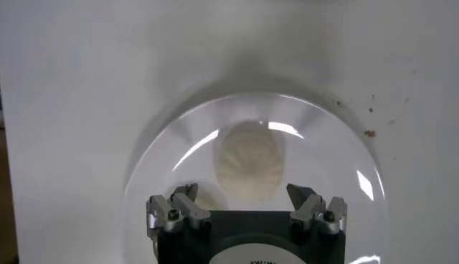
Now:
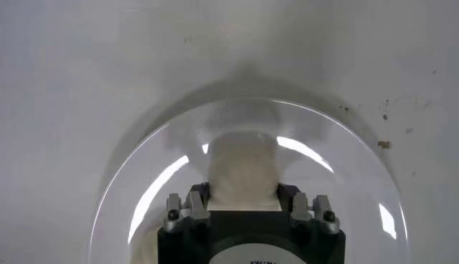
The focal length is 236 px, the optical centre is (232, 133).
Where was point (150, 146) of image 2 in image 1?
[166, 137]
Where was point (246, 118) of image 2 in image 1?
[250, 111]
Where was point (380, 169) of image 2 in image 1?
[367, 156]
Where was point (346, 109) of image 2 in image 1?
[338, 103]
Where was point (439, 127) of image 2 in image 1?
[418, 118]
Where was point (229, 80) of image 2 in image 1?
[234, 78]
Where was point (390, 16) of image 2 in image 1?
[375, 20]
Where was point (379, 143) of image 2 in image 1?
[365, 133]
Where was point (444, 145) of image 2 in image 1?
[422, 135]
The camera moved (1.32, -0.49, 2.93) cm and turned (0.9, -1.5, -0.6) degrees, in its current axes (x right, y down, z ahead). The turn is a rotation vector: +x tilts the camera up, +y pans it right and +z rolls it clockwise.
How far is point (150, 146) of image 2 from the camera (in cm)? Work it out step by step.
In image 1: (166, 137)
Lens distortion: small
With the camera's turn undone = (166, 137) rotated by (-0.9, 1.5, 0.6) degrees = (173, 140)
Shift in x = 173 - 150 = 23 px
Pixels from centre = 173 - 232 = -59 px
Depth = (focal length · move right - pixels from centre · move ahead) / shift = (236 · 1.32 - (-59) · 2.93) / 23 = (311.52 - (-172.87)) / 23 = 484.39 / 23 = 21.1 cm
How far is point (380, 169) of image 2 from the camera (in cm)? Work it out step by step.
In image 1: (367, 156)
Lens distortion: small
With the camera's turn undone = (367, 156) rotated by (-0.9, 1.5, 0.6) degrees = (375, 162)
Shift in y = 162 - 169 = -7 px, too small to triangulate
Estimated depth ≈ 24.0 cm
